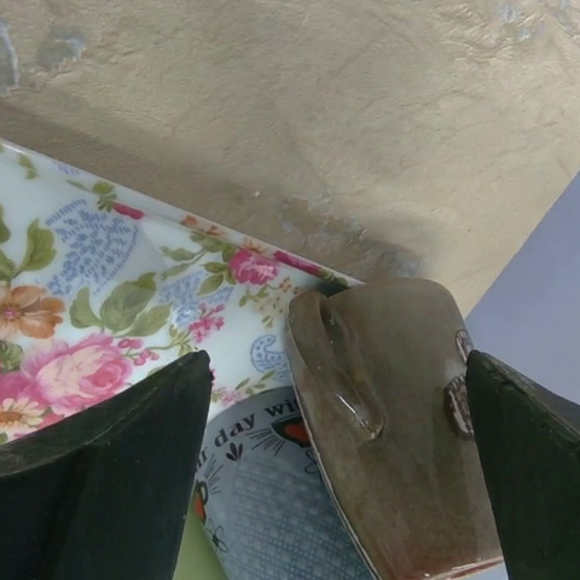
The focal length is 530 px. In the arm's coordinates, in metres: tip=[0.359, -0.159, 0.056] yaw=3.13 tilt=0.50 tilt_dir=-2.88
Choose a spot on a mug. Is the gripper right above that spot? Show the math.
Mug: pixel (412, 447)
Where the gripper would land: (317, 362)
Error right in the image ≈ 0.014 m
Error up in the image ≈ -0.012 m
Image right, in the arm's axes = (cos(yaw), sin(yaw)) = (cos(3.13), sin(3.13)) = (-1.000, 0.012)
Image up, in the arm's axes = (-sin(yaw), cos(yaw)) = (-0.012, -1.000)
Move = error right × image right + error up × image up = 0.014 × (-1.000, 0.012) + (-0.012) × (-0.012, -1.000) = (-0.014, 0.012) m
Goal = tip + move = (0.359, -0.159) + (-0.014, 0.012) = (0.345, -0.147) m
Distance to move = √((-0.014)² + 0.012²) = 0.018 m
Lined up (within 0.02 m)? 0.018 < 0.02, so yes
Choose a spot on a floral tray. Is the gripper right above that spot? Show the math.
Floral tray: pixel (3, 303)
Where the gripper would land: (317, 362)
Error right in the image ≈ -0.073 m
Error up in the image ≈ 0.027 m
Image right, in the arm's axes = (cos(yaw), sin(yaw)) = (cos(3.13), sin(3.13)) = (-1.000, 0.012)
Image up, in the arm's axes = (-sin(yaw), cos(yaw)) = (-0.012, -1.000)
Move = error right × image right + error up × image up = -0.073 × (-1.000, 0.012) + 0.027 × (-0.012, -1.000) = (0.073, -0.028) m
Goal = tip + move = (0.359, -0.159) + (0.073, -0.028) = (0.432, -0.187) m
Distance to move = √(0.073² + (-0.028)²) = 0.078 m
Lined up (within 0.02 m)? 0.078 ≥ 0.02, so no
